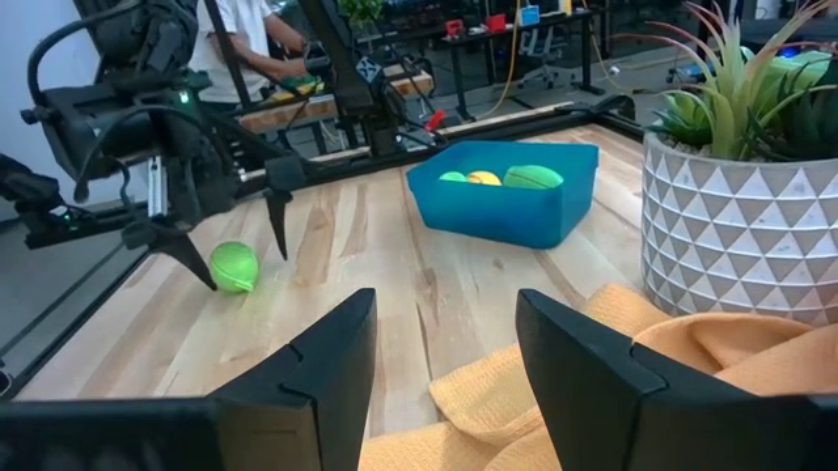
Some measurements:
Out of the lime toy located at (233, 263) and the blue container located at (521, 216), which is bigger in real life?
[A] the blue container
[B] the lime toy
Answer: [A] the blue container
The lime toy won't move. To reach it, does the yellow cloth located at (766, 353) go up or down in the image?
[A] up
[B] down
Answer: [A] up
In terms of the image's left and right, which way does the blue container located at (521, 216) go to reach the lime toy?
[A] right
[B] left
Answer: [B] left
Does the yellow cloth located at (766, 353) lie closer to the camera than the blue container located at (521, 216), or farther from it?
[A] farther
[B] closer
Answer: [B] closer
